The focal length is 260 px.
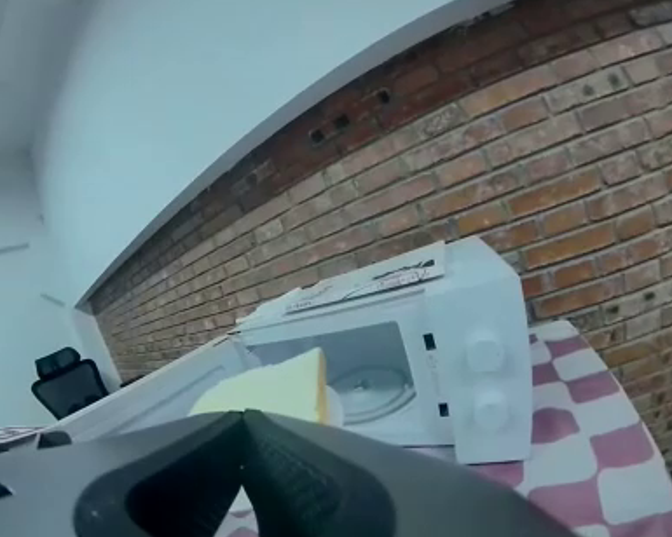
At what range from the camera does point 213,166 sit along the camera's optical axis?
68.1 cm

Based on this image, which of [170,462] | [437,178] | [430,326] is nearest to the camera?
[170,462]

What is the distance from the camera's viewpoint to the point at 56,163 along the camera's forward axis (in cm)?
110.3

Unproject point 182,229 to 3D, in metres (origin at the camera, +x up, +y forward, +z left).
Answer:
(0.171, 0.946, 0.613)

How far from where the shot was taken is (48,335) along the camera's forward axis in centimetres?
130.6

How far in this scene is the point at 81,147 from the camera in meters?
0.93

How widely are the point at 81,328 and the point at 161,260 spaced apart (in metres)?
1.54

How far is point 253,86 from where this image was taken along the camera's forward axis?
1.836 feet

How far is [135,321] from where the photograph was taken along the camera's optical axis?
1.30m

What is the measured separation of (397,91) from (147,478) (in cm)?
75.4

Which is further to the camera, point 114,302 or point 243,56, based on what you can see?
point 114,302

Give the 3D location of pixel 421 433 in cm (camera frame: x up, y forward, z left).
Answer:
(-23.3, 35.7, -13.6)

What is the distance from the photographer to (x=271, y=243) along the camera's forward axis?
31.96 inches

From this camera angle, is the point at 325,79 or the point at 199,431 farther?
the point at 325,79

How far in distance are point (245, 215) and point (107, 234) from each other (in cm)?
81.7

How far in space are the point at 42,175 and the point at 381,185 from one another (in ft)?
8.64

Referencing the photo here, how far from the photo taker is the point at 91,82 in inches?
31.04
